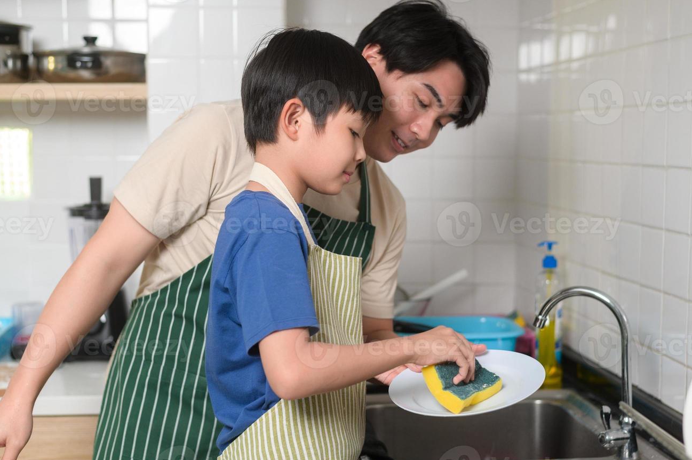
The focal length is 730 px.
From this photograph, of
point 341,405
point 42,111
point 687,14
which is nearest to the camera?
point 341,405

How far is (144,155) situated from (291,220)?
35cm

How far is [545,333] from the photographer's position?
1.73m

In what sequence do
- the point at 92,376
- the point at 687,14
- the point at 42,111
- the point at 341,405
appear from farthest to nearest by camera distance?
the point at 42,111 > the point at 92,376 > the point at 687,14 > the point at 341,405

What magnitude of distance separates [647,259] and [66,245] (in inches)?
61.8

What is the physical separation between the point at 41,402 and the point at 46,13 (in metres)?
1.11

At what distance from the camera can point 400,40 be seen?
1.19 meters

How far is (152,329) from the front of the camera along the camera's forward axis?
1171mm

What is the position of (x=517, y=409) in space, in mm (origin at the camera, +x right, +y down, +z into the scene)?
(376, 394, 1589)

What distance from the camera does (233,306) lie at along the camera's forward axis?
37.1 inches

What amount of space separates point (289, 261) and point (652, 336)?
33.6 inches

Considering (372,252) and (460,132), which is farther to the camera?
(460,132)

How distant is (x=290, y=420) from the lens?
3.12 ft

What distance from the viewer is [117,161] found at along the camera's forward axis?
2.12m

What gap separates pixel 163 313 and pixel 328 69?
493 mm

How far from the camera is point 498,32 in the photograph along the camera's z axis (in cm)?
214

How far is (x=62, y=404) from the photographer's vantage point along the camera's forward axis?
1.62 m

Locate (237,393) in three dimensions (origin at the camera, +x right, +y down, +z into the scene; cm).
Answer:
(-15, 22, 98)

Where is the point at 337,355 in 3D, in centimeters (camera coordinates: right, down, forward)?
(-1, 15, 85)

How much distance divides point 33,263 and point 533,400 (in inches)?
56.9

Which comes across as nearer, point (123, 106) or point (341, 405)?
point (341, 405)

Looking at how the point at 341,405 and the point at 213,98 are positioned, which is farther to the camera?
the point at 213,98

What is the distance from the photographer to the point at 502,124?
2159 millimetres
